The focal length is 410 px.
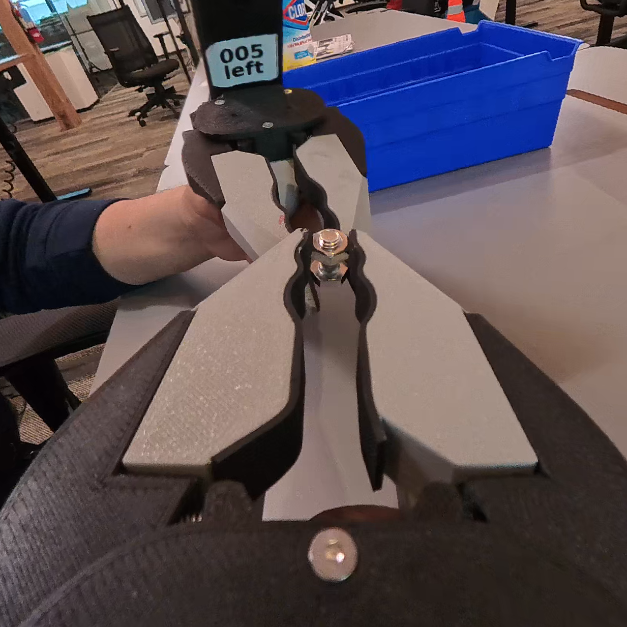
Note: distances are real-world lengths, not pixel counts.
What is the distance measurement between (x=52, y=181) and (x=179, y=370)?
13.225 ft

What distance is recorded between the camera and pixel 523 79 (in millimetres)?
359

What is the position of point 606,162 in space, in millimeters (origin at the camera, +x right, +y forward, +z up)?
(287, 376, 150)

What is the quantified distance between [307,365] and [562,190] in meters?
0.28

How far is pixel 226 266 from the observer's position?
39.7 cm

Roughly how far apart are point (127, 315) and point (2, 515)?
33.5cm

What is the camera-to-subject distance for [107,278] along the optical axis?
38.0cm

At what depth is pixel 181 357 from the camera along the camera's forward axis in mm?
85

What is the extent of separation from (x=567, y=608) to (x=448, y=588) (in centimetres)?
1.3

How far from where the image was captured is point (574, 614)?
4.7cm

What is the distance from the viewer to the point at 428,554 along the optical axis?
5.3cm

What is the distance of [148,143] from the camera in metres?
3.55

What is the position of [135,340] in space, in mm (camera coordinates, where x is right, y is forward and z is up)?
(-145, 344, -19)

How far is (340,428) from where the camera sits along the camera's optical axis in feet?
0.80

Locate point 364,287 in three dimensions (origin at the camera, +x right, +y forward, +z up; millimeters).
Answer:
(13, 104, 8)

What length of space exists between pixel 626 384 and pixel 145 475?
0.25m

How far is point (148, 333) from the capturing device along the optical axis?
34.7cm
